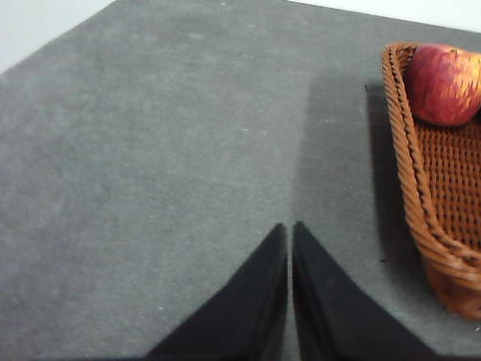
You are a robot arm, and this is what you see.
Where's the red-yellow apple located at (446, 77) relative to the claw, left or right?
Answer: right
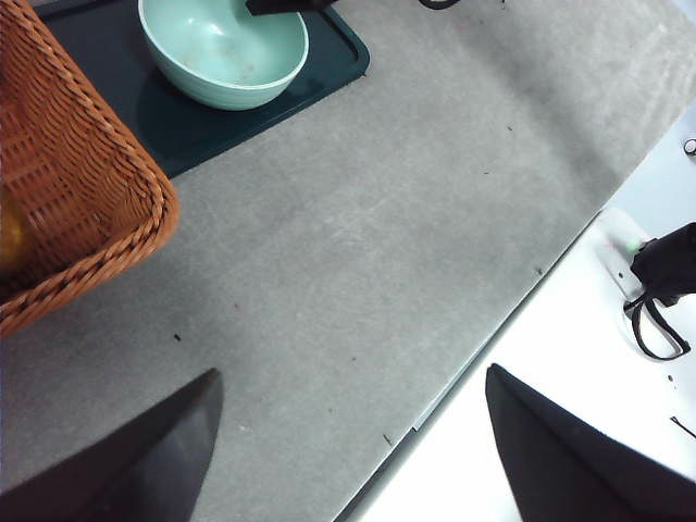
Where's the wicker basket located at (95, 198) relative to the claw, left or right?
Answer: left
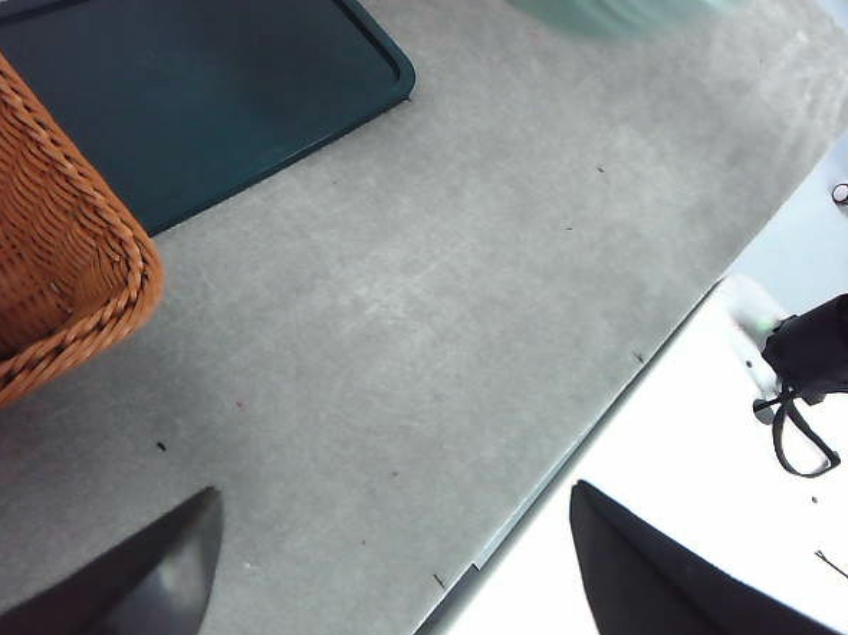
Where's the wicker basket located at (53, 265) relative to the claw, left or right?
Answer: left
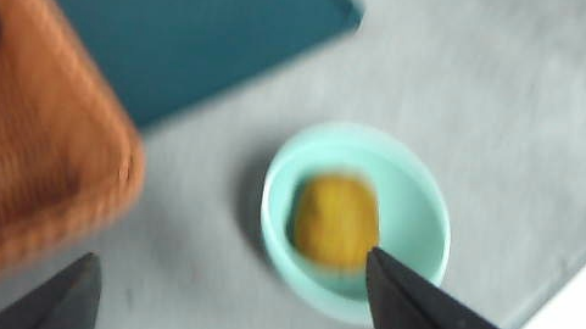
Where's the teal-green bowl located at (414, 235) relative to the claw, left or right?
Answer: right
